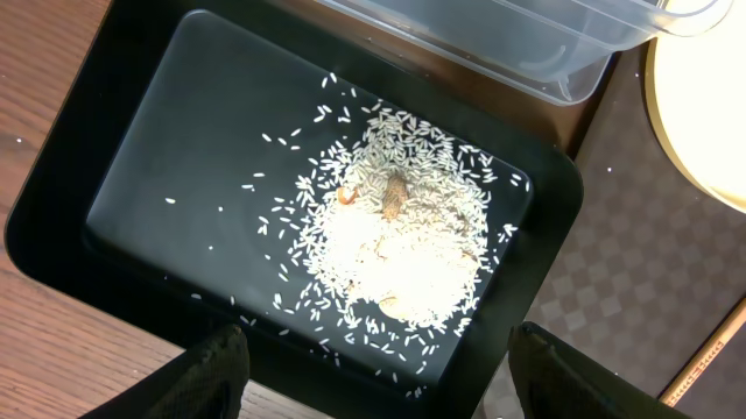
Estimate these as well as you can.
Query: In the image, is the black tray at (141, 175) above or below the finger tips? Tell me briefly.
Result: In the image, the black tray at (141, 175) is above the finger tips.
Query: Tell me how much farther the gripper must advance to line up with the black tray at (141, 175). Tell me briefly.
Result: To be level with the black tray at (141, 175), the gripper must still advance 15.0 centimeters.
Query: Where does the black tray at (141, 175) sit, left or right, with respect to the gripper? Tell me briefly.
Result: To reach the black tray at (141, 175), the hand has to go left.
